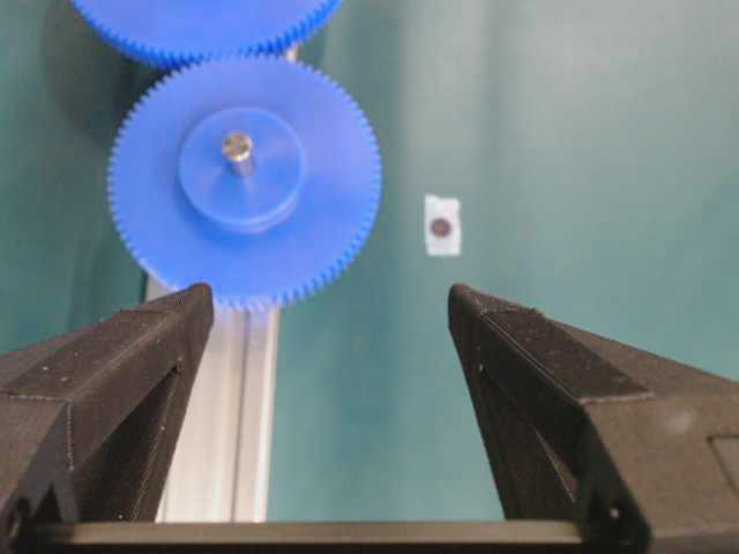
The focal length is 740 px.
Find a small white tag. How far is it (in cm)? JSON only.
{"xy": [442, 233], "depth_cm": 40.5}
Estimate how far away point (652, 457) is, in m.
0.089
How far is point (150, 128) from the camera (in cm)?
35.1
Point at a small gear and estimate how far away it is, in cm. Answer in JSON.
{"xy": [245, 173], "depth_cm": 33.3}
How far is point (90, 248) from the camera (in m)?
0.396
